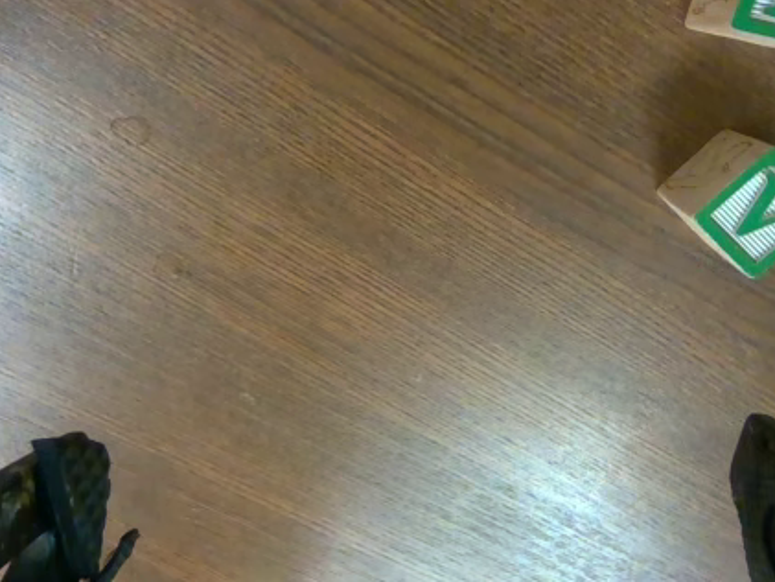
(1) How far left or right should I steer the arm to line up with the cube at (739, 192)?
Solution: right 9.8cm
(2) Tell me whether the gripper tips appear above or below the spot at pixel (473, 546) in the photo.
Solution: above
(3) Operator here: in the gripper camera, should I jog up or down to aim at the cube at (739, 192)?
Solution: up
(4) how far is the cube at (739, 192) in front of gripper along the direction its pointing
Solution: 9.1cm
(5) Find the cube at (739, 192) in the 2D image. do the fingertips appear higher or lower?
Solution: lower
